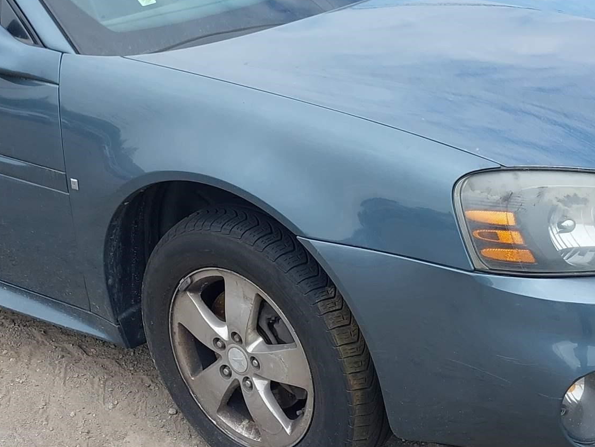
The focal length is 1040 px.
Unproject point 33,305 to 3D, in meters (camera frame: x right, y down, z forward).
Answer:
(-0.79, 0.24, 3.11)

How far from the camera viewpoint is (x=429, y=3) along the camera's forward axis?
2.98 meters

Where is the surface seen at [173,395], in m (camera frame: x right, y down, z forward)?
(-0.34, 0.47, 2.88)

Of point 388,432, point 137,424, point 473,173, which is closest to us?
point 473,173

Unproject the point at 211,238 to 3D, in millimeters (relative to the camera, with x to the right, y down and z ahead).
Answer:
(-208, 36, 2506)

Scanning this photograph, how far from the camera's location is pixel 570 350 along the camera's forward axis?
211cm

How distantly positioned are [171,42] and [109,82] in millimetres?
223

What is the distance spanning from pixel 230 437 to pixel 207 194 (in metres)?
0.65

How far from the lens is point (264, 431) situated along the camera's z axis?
2.67m

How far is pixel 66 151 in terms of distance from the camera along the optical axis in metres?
2.72

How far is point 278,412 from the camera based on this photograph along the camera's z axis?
2625 millimetres

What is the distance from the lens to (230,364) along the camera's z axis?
2.66 m

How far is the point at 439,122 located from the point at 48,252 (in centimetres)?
125

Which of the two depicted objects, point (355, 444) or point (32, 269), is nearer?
point (355, 444)

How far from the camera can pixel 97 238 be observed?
2.77 metres

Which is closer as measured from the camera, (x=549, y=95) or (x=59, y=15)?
(x=549, y=95)

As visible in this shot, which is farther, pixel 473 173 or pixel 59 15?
pixel 59 15

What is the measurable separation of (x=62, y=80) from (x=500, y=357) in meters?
1.33

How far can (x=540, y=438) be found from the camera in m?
2.23

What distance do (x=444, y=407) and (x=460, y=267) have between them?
13.5 inches

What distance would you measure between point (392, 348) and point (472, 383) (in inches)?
7.2

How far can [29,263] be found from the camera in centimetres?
302

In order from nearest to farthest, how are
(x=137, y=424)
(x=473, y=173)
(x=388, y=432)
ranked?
(x=473, y=173)
(x=388, y=432)
(x=137, y=424)
